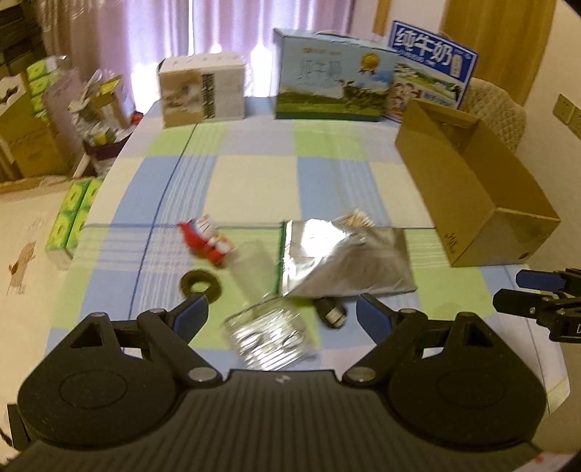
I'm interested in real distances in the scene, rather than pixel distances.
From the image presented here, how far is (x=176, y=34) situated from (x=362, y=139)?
4.026 ft

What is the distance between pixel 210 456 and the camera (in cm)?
3.5

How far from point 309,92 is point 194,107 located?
0.830 ft

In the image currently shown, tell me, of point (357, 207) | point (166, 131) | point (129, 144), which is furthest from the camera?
point (166, 131)

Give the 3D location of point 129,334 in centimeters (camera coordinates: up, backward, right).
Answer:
(-3.6, -7.9, -5.4)

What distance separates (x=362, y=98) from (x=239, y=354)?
59.8cm

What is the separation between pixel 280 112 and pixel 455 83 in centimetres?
45.2

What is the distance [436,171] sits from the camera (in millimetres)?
408

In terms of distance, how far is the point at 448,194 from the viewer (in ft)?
1.228

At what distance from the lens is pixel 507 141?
714 millimetres

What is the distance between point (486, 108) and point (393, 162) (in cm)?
51.0

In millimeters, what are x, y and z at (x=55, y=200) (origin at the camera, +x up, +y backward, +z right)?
(115, -731, -837)

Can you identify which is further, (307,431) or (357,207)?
(357,207)

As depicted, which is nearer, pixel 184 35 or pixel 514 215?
pixel 514 215

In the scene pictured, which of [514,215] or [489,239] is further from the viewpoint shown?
[489,239]

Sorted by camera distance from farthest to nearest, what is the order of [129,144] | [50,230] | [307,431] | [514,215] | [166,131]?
[50,230] → [166,131] → [129,144] → [514,215] → [307,431]

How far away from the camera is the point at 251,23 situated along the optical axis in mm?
1118

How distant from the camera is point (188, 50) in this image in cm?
116.2

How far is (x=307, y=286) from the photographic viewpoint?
0.282 meters

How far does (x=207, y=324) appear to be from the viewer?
0.936ft

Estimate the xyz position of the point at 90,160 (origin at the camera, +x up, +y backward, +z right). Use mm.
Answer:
(311, -936, -836)

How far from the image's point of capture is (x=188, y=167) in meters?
0.455

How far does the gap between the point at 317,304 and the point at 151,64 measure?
1.571 meters
